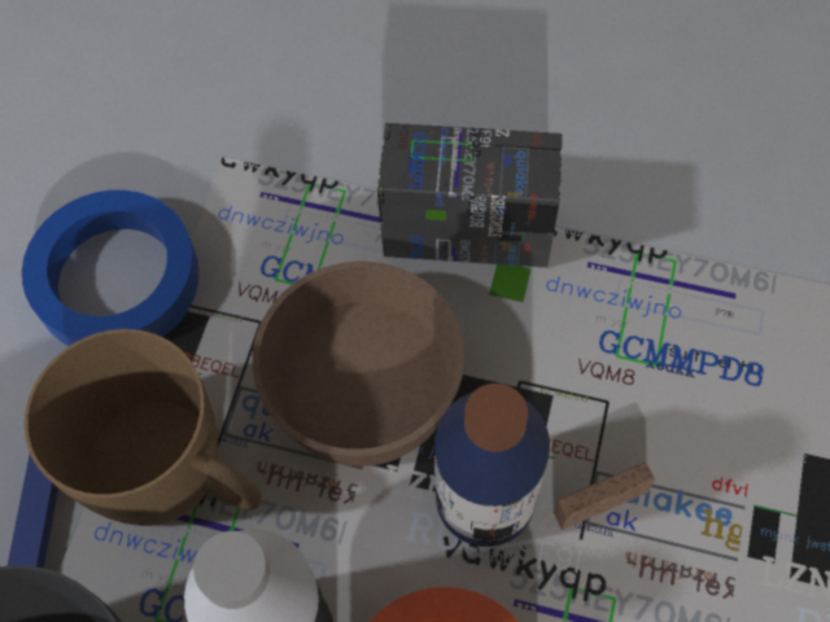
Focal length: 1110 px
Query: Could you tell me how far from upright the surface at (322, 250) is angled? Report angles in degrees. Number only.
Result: 90
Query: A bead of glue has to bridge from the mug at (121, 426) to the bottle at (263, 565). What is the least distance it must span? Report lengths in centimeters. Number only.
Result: 3.4
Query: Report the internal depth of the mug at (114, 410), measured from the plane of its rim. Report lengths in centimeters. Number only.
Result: 8.5
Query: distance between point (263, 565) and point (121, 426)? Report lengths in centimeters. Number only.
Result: 24.7
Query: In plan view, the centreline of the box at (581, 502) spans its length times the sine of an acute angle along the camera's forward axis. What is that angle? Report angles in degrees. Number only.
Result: 23
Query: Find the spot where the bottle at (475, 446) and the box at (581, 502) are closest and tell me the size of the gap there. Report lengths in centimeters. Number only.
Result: 1.1
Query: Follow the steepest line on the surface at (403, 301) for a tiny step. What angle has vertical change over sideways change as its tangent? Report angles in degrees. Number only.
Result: 80
